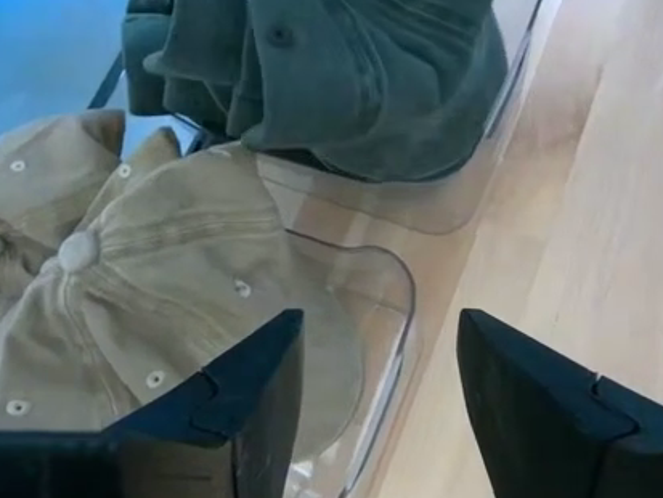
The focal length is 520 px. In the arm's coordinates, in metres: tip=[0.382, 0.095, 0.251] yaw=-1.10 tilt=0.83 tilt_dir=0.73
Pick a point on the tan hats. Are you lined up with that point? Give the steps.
Tan hats: pixel (90, 306)
Spot straight below the gripper: (462, 440)
Gap right in the picture ~ -0.130 m
Gap up in the picture ~ 0.038 m
Picture right, in the arm's axes = (cos(yaw), sin(yaw)) = (cos(-1.10), sin(-1.10)) = (0.454, -0.891)
Picture up, in the arm's axes = (-sin(yaw), cos(yaw)) = (0.891, 0.454)
Move = gap right * picture right + gap up * picture up = -0.130 * (0.454, -0.891) + 0.038 * (0.891, 0.454) = (-0.025, 0.133) m
Target = tip + move = (0.382, 0.095) + (-0.025, 0.133) = (0.357, 0.228) m
Length of the move = sqrt((-0.025)**2 + 0.133**2) = 0.135 m
Lined up (within 0.02 m)? 0.135 >= 0.02, so no
